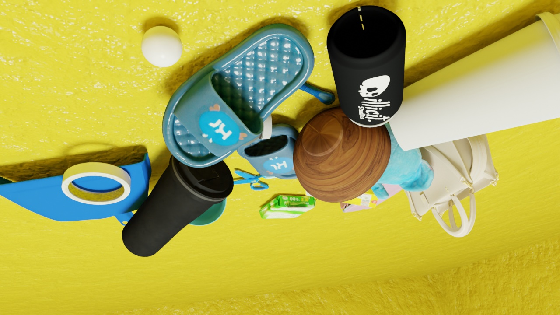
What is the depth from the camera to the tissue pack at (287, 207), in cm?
95.0
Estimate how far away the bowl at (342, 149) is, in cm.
55.9
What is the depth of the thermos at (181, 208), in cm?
65.5
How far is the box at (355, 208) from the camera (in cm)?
90.6
